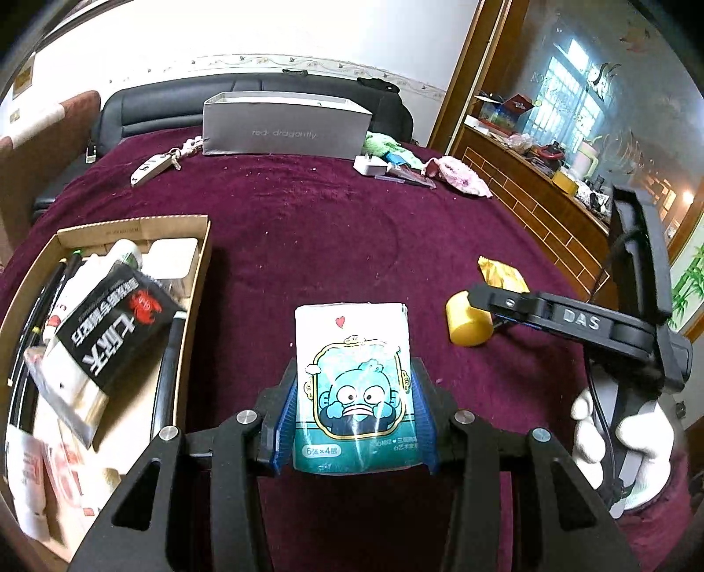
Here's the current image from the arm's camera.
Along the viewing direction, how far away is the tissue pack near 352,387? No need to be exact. 9cm
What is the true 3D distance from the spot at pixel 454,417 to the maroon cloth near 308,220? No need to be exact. 27cm
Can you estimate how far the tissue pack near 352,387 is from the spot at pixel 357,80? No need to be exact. 179cm
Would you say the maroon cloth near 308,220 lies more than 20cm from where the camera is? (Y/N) Y
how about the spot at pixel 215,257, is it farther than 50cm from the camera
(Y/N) N
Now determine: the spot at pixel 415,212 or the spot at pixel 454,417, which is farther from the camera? The spot at pixel 415,212
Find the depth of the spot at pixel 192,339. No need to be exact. 16cm
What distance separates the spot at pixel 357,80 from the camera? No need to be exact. 127cm
